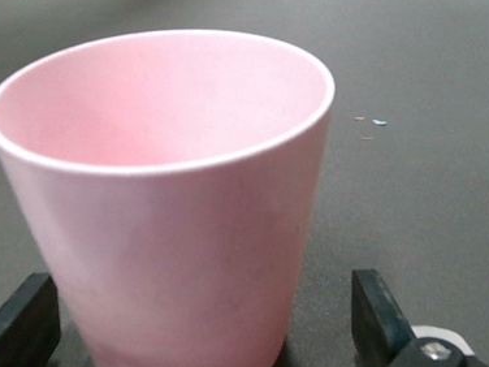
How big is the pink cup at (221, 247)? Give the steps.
Actual size ≈ 9.7 cm
Endpoints: (128, 36), (273, 362)
Apparent size = √((273 − 128)² + (362 − 36)²) = 357 px
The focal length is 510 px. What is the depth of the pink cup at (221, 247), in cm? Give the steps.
Distance = focal length × actual size / apparent size = 510 × 9.7 / 357 = 13.9 cm
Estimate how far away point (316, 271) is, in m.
0.173
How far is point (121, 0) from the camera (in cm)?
52.0
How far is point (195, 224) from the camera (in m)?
0.091
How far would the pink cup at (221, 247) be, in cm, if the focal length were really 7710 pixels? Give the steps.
Distance = focal length × actual size / apparent size = 7710 × 9.7 / 357 = 209.5 cm
